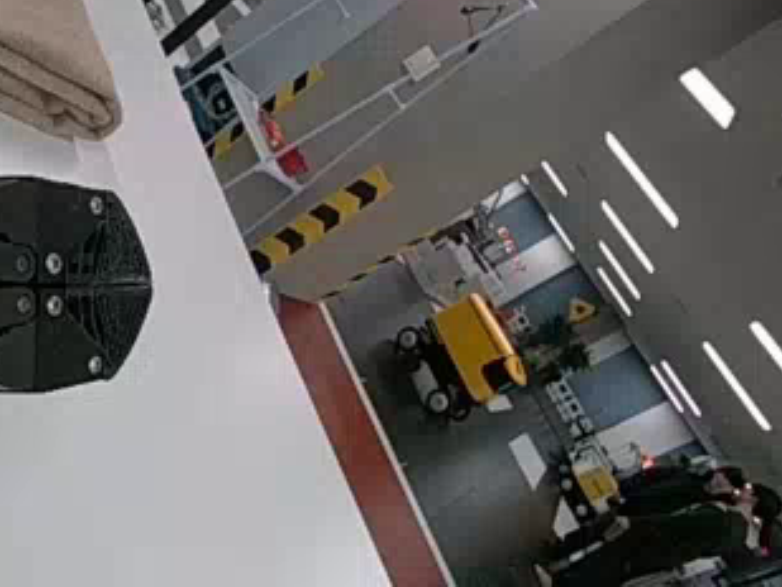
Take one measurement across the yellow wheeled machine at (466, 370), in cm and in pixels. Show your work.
Real span ~ 70.0 cm
Endpoints: (437, 315), (482, 400)
Span in the image = sqrt((482 - 437)**2 + (400 - 315)**2) = 96 px
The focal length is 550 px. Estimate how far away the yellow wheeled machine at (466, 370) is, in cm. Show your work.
Depth = focal length * real span / span in the image = 550 * 70.0 / 96 = 401.0 cm
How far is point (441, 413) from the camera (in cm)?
407.2
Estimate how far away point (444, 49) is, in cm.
228.0
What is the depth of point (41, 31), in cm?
37.3
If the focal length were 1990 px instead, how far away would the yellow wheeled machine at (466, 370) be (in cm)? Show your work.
Depth = focal length * real span / span in the image = 1990 * 70.0 / 96 = 1451.0 cm
